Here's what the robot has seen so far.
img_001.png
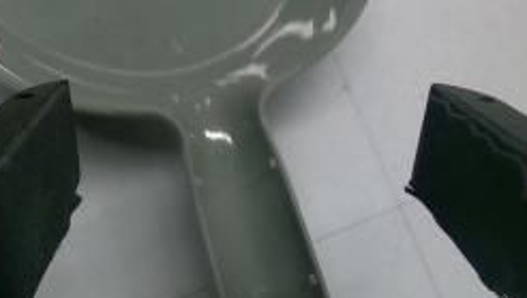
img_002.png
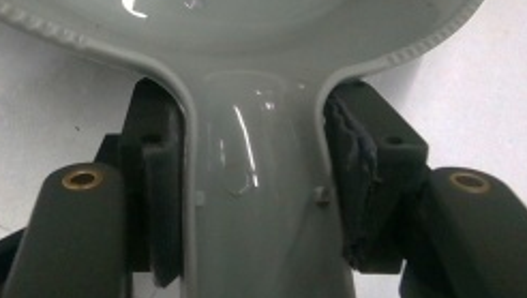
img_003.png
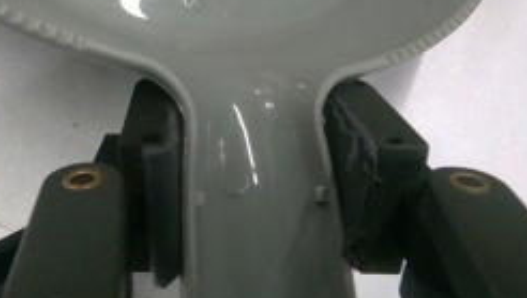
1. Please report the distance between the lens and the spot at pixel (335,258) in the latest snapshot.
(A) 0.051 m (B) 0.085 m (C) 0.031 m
(B)
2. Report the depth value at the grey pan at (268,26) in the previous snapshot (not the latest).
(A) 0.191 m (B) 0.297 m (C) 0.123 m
(C)
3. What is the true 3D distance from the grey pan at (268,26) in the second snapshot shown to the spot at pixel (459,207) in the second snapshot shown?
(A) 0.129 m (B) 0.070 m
(B)
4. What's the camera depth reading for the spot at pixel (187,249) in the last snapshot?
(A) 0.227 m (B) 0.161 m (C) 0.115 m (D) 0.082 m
(D)
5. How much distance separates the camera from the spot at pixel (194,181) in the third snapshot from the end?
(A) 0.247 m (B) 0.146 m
(B)
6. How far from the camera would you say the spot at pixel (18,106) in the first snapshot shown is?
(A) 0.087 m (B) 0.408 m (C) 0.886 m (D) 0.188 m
(A)
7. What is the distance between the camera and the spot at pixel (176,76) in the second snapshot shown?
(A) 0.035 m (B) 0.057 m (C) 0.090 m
(C)
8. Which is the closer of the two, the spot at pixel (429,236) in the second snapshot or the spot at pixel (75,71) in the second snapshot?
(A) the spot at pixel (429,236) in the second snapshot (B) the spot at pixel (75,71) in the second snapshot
(A)
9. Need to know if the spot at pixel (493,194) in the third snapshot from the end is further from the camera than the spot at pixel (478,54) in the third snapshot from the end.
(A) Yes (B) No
(B)
